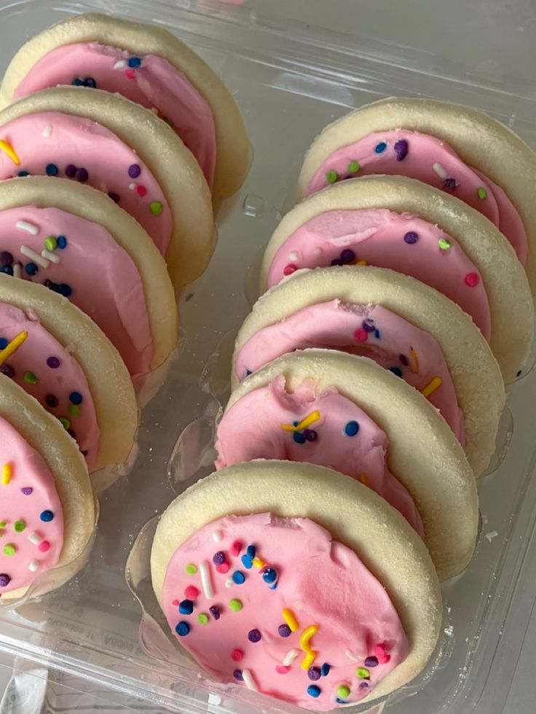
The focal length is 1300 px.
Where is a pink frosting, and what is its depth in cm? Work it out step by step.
Location: (263, 603)
Edges: (171, 559), (400, 661)
Size in the image = √((400 − 171)² + (661 − 559)²) = 251 px
Actual size ≈ 5.7 cm
Distance = focal length × actual size ÷ size in the image = 1300 × 5.7 ÷ 251 = 29.5 cm
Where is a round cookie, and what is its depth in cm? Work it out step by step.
Location: (299, 581)
Edges: (166, 511), (432, 648)
Size in the image = √((432 − 166)² + (648 − 511)²) = 299 px
Actual size ≈ 6.7 cm
Distance = focal length × actual size ÷ size in the image = 1300 × 6.7 ÷ 299 = 29.1 cm
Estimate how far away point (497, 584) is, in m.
0.345
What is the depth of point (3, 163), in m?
0.340
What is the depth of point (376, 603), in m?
0.289
